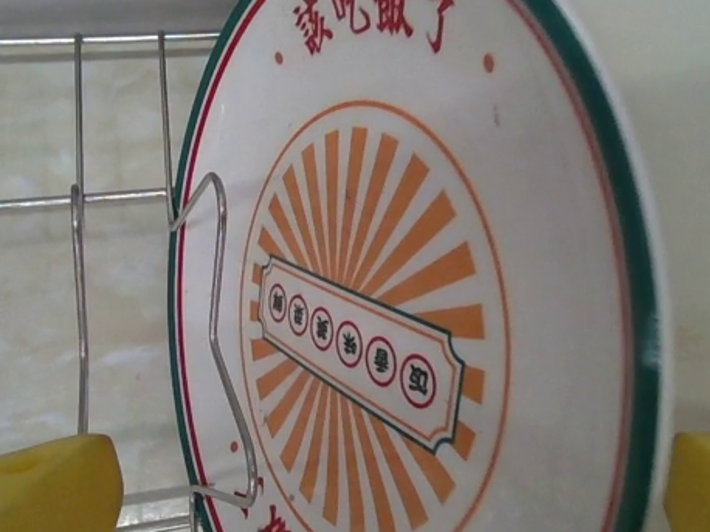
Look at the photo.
camera range to the point at (x=534, y=407) ... 4.0 inches
the round sunburst plate at (x=405, y=306)–the point at (x=327, y=455) distance ... 2.0 inches
foreground pick, the point at (x=196, y=2) vs the round sunburst plate at (x=405, y=306) ... the round sunburst plate at (x=405, y=306)
depth at the point at (x=127, y=256) ... 9.3 inches
the point at (x=327, y=455) depth from viewpoint ... 6.3 inches
